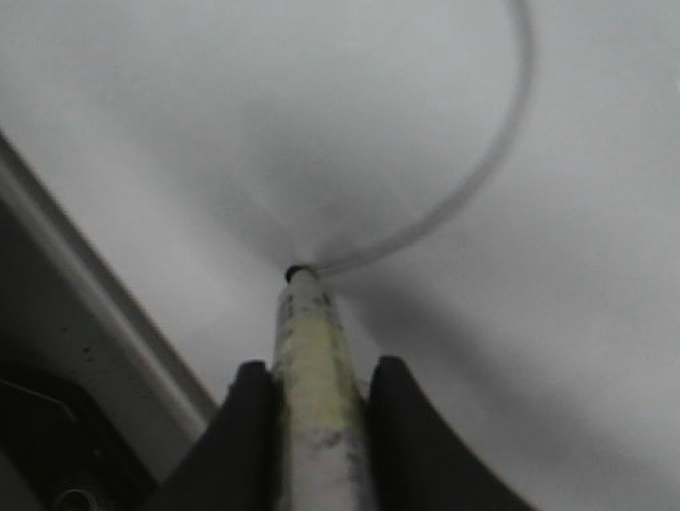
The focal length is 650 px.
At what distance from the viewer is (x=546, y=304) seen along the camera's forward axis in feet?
0.479

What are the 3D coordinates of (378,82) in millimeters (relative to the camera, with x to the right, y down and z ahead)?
(8, -39, 144)

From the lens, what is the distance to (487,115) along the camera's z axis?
135mm

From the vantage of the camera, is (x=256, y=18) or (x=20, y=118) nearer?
(x=256, y=18)

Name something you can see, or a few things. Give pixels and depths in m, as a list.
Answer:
- marker (314, 371): 0.110 m

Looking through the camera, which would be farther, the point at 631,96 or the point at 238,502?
the point at 631,96

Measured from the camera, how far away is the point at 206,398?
21.0cm

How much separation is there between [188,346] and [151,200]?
47mm

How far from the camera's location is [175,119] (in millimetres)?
177

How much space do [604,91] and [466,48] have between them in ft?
0.092

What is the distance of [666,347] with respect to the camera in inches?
5.47

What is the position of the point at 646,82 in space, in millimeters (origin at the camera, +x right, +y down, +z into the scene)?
(57, -33, 124)

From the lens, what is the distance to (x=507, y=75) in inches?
5.14

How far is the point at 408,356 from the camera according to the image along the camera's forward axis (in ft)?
0.543

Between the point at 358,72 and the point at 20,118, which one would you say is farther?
the point at 20,118

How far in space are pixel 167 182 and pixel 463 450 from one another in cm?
12.8

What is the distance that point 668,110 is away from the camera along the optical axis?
124mm
